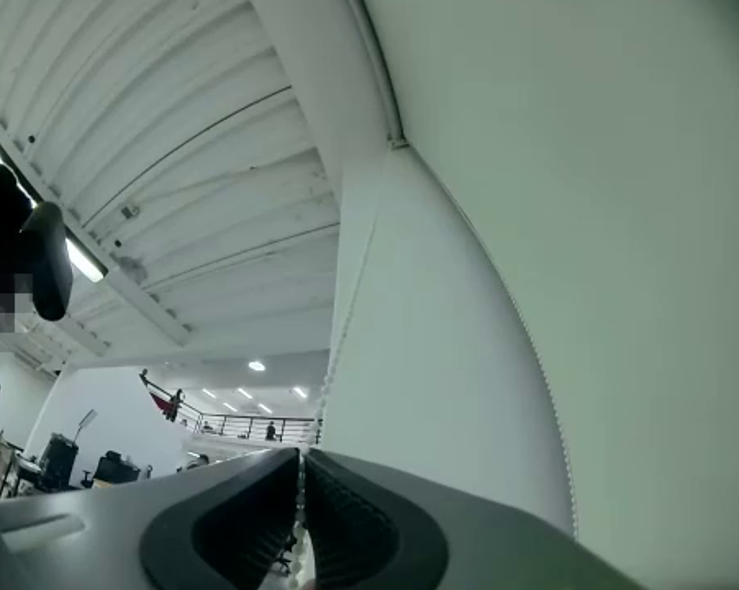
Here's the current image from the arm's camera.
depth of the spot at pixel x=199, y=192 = 3.6 feet
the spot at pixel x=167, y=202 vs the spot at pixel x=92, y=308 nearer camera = the spot at pixel x=167, y=202
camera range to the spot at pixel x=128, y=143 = 2.7 feet
